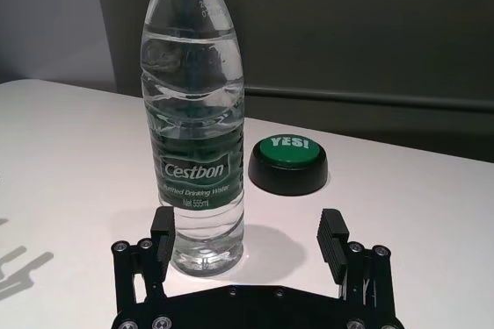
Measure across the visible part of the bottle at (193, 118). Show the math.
True size ~ 6.0 cm
Opposite edges: (147, 118), (243, 118)
Size in the image = 243 - 147 = 96 px
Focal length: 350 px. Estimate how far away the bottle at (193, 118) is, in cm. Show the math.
Depth = focal length * true size / size in the image = 350 * 6.0 / 96 = 21.9 cm
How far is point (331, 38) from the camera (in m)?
0.839
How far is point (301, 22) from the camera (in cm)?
84.6
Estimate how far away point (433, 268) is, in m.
0.270
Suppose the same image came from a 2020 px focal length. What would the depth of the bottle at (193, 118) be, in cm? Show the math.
Depth = focal length * true size / size in the image = 2020 * 6.0 / 96 = 126.2 cm
